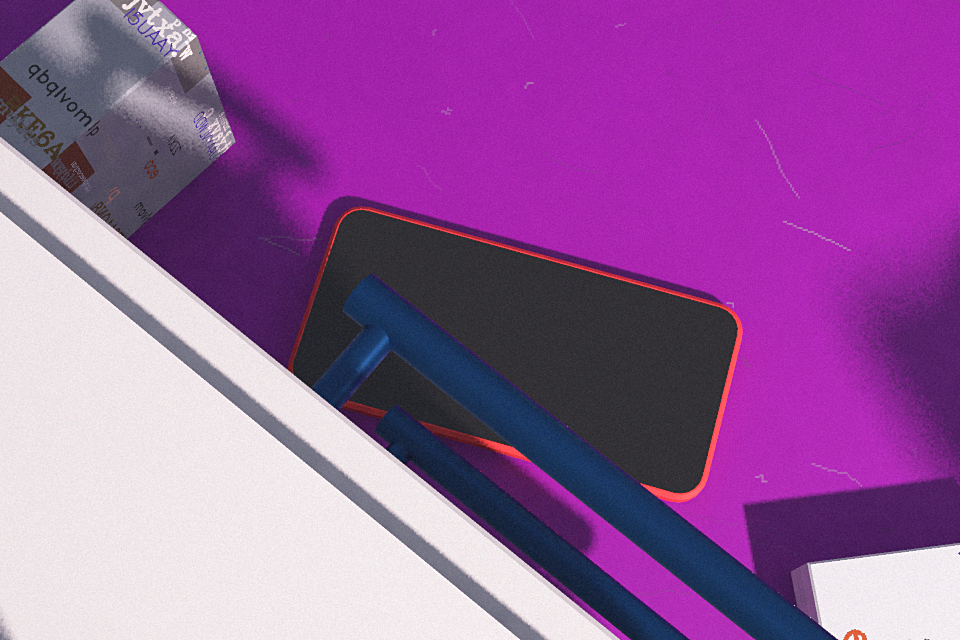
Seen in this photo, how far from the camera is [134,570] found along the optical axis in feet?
0.784

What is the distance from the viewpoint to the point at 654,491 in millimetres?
504

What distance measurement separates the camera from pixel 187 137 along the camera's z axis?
1.680 ft

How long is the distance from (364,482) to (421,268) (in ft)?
0.892

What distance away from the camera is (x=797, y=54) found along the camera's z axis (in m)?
0.560

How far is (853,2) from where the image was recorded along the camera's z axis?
56.7 cm

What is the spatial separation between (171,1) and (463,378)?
0.305 meters

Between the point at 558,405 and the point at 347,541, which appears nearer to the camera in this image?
the point at 347,541

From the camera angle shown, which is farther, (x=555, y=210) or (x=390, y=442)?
(x=555, y=210)

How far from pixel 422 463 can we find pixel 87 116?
0.492 ft

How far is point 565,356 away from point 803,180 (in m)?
0.115

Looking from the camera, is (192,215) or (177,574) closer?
(177,574)

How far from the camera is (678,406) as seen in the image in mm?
512

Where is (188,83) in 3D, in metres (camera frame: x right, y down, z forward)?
(-0.096, -0.078, 0.484)

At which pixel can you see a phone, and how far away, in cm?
(543,338), 51.8 cm

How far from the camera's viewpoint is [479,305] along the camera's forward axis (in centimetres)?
52.1

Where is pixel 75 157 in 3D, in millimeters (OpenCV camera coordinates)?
(-127, -51, 462)

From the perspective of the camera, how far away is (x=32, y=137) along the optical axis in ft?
1.488
